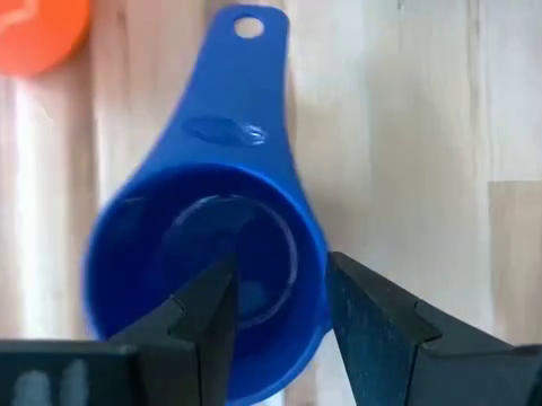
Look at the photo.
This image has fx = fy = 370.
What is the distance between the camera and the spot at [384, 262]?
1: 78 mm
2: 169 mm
2
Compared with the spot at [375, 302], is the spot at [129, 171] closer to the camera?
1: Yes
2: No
2
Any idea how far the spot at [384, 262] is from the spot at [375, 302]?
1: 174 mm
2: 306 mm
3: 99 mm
3
